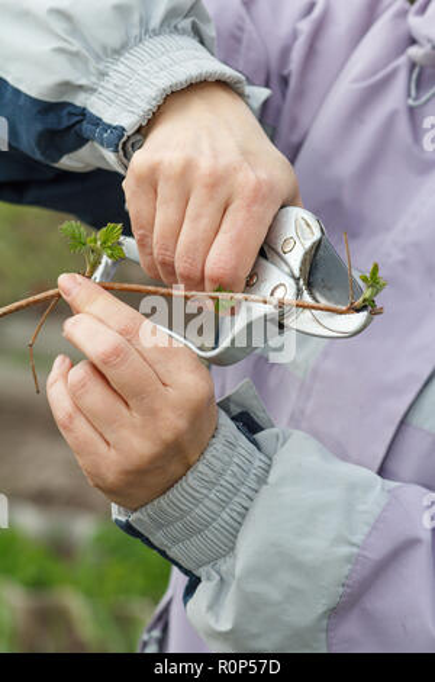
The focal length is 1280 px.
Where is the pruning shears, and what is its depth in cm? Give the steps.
Position in the image: (279, 277)
Opposite edges: (96, 280), (354, 277)
Size in the image = sqrt((354 - 96)^2 + (280 - 277)^2) = 258 px
Physical size: about 18.0 cm
Distance from the camera = focal length * physical size / size in the image = 1280 * 18.0 / 258 = 89.3 cm
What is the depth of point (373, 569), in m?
0.928
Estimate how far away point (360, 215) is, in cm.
105.2
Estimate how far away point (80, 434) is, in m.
0.891
